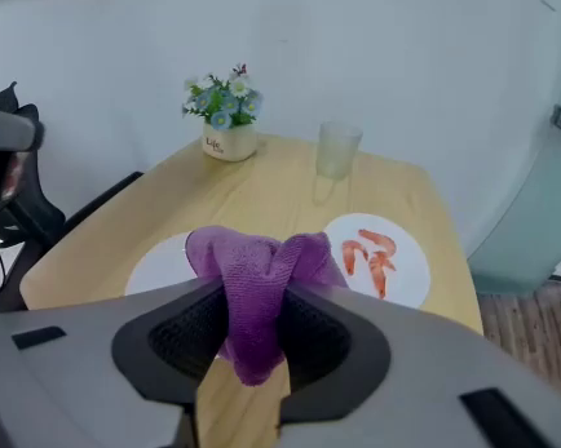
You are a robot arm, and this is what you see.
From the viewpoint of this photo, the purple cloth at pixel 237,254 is 10.3 centimeters away.
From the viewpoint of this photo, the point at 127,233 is 24.4 centimeters away.
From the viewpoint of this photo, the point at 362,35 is 46.0 centimeters away.
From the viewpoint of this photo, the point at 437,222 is 30.9 centimeters away.
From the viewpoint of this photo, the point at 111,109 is 98.4 centimeters away.
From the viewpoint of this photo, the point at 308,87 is 64.1 centimeters away.
